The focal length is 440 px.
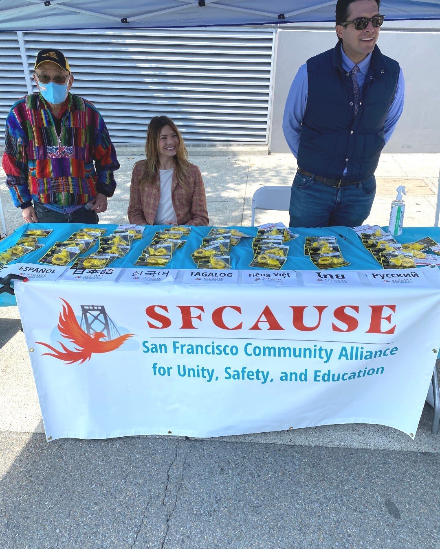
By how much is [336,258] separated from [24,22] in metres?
3.03

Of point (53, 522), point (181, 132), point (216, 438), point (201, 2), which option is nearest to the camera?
point (53, 522)

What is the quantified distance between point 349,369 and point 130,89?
21.9 ft

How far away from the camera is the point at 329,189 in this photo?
2613mm

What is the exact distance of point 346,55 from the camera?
2365 millimetres

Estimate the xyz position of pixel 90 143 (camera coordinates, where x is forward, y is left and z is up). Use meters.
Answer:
(2.77, 0.82, 0.83)

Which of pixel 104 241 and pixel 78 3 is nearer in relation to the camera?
pixel 104 241

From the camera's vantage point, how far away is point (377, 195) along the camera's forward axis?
5.54 meters

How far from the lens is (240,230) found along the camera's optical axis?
8.10 ft

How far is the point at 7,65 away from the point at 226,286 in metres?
7.35

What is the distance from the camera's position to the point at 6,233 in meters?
3.39

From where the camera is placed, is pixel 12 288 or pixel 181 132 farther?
pixel 181 132

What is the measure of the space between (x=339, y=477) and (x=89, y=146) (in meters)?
2.34

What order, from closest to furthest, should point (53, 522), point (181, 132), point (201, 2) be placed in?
point (53, 522)
point (201, 2)
point (181, 132)

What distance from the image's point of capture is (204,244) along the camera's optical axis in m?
2.28

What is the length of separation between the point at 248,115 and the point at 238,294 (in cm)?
614

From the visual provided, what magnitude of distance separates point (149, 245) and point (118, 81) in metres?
5.94

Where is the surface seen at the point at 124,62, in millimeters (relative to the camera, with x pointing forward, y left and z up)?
(7109, 1541, 3442)

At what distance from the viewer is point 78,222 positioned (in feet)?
9.68

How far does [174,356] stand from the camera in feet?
6.59

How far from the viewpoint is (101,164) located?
9.52 ft

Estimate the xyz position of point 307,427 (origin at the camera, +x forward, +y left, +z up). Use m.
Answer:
(2.29, -0.46, -0.80)

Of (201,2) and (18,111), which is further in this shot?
(201,2)
